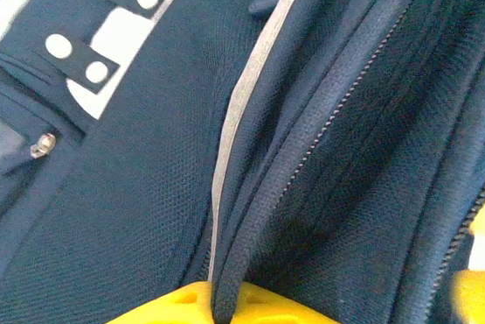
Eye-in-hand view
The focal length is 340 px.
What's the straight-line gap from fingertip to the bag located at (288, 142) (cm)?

My estimate: 5.1 centimeters.

